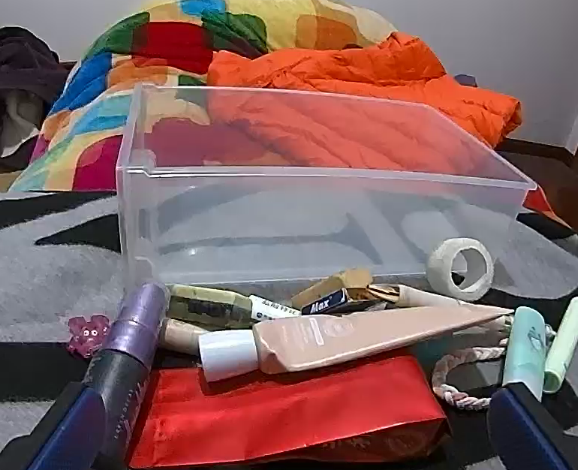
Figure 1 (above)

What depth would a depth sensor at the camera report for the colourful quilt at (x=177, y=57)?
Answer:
Around 80.2 centimeters.
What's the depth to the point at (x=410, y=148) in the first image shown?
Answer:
Around 40.9 centimeters.
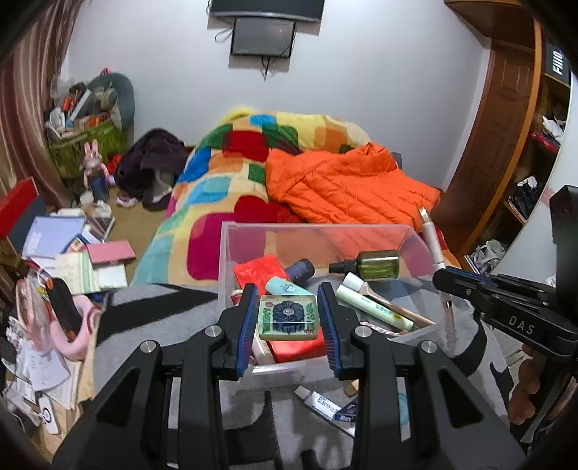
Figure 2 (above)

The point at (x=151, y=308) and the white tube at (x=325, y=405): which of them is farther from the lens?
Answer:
The point at (x=151, y=308).
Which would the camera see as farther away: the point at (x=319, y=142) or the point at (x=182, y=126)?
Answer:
The point at (x=182, y=126).
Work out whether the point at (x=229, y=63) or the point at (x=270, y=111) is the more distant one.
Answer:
The point at (x=270, y=111).
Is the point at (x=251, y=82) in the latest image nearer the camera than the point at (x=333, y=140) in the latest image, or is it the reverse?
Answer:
The point at (x=333, y=140) in the latest image.
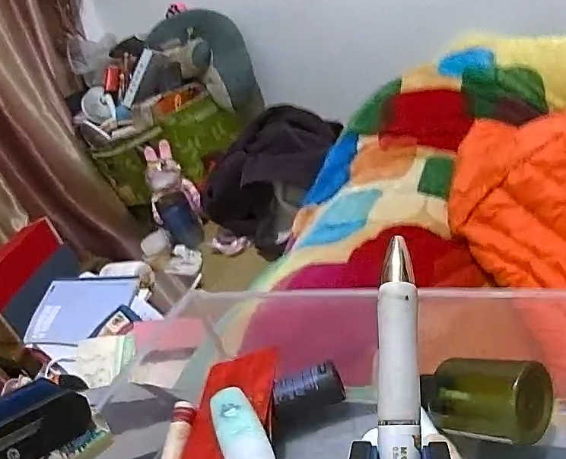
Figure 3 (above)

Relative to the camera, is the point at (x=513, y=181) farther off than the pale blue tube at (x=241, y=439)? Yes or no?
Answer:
Yes.
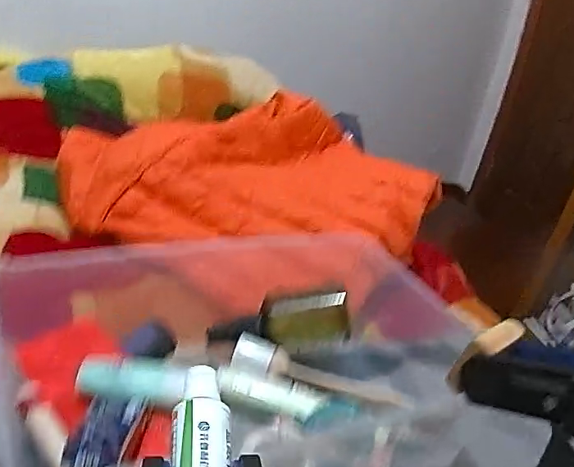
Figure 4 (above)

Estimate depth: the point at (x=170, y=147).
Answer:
Around 61.0 centimeters.
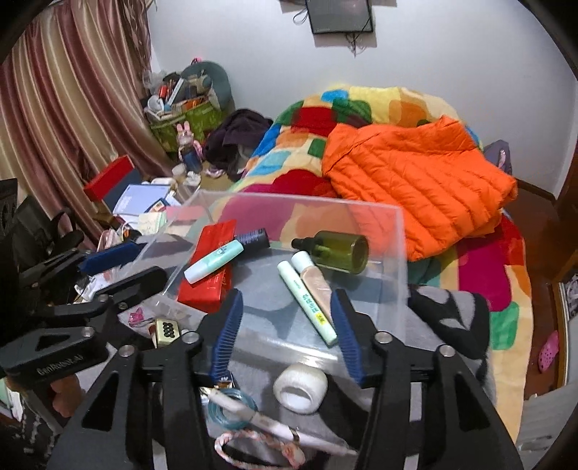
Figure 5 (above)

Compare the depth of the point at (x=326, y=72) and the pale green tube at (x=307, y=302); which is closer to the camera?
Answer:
The pale green tube at (x=307, y=302).
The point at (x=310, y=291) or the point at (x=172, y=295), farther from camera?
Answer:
The point at (x=172, y=295).
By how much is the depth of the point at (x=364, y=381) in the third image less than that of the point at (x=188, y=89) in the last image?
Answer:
109.0 centimeters.
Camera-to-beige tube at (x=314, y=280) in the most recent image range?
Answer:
Around 22.5 centimeters.
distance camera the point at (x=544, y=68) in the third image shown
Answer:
Around 66.1 centimeters.
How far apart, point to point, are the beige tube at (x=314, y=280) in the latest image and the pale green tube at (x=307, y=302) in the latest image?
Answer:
Around 2.6 centimeters.
